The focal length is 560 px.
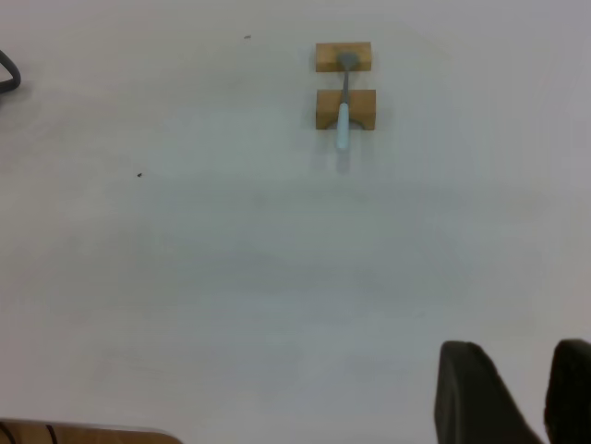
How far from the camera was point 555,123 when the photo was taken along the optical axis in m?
0.576

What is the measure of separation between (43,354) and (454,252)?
370mm

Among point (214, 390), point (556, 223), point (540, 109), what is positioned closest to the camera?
point (214, 390)

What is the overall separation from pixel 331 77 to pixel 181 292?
291 mm

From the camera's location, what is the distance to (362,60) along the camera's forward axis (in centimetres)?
62.2

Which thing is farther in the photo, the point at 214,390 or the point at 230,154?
the point at 230,154

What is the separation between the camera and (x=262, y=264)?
20.26 inches

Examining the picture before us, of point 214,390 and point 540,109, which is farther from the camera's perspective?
point 540,109

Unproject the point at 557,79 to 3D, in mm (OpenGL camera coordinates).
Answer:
(283, 158, -604)

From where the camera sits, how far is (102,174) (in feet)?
1.873

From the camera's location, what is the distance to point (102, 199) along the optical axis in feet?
1.826

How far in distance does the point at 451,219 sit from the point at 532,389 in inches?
6.39

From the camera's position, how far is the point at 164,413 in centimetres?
45.5

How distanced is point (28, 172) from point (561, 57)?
1.898 ft

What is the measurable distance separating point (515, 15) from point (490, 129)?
17.2cm

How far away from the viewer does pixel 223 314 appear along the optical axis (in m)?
0.493

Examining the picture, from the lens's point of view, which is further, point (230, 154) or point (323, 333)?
point (230, 154)

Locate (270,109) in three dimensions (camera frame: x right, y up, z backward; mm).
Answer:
(-23, 126, -603)

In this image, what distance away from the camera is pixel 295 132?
58.7cm

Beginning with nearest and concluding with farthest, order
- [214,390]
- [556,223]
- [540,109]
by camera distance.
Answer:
[214,390]
[556,223]
[540,109]

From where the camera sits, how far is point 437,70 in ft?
2.028

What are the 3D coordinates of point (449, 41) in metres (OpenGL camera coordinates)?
(0.178, 0.210, -0.638)

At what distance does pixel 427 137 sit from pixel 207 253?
25.2 centimetres
